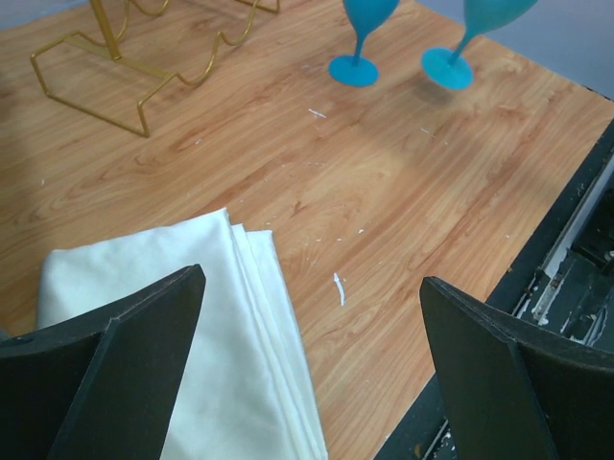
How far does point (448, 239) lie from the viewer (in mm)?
398

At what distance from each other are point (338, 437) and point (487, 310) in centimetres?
22.8

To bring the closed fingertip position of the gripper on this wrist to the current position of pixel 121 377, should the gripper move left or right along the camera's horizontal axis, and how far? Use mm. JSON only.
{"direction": "left", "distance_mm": 44}

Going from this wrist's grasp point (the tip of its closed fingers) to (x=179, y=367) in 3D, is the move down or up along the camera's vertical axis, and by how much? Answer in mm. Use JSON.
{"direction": "down", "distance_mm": 27}

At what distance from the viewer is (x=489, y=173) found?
45.9 centimetres

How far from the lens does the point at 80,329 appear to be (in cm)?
8.3

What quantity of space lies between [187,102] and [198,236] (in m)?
0.223

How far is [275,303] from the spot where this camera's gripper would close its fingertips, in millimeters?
186

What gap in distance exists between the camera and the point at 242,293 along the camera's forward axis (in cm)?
31.3

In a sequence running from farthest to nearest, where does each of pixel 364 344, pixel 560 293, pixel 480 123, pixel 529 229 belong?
pixel 480 123, pixel 529 229, pixel 560 293, pixel 364 344

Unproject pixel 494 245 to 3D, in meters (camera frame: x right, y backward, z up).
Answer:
(0.195, -0.400, -0.013)

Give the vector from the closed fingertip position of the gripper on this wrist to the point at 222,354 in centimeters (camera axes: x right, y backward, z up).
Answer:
(-7.1, -14.4, -7.6)

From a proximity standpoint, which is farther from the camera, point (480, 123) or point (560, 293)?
point (480, 123)

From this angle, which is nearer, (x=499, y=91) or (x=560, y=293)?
(x=560, y=293)

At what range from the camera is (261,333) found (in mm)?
304

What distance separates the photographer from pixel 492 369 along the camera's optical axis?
0.291ft

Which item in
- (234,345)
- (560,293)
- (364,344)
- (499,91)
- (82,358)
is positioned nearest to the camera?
(82,358)

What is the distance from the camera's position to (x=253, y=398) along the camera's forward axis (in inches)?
10.77

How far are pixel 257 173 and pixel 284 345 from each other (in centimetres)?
19.9

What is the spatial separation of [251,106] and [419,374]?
0.369 metres

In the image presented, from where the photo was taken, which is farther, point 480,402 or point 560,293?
point 560,293

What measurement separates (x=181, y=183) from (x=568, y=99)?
1.898 ft

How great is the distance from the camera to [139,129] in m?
0.440

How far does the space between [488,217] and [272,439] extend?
322 mm

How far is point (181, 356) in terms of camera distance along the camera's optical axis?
0.418ft

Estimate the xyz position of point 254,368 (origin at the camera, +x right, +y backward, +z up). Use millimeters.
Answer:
(-44, -284, -103)

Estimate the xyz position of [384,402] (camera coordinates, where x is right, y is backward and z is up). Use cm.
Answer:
(5.8, -30.2, -13.7)
